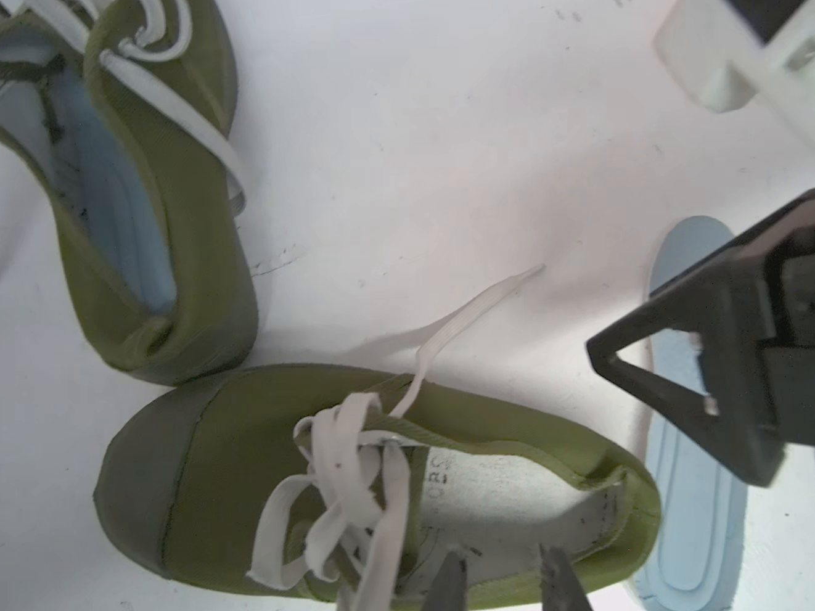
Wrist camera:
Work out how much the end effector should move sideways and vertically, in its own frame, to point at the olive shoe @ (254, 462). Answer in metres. left 0.103 metres, down 0.062 metres
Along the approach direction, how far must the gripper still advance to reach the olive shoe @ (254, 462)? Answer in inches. roughly 3.4 inches
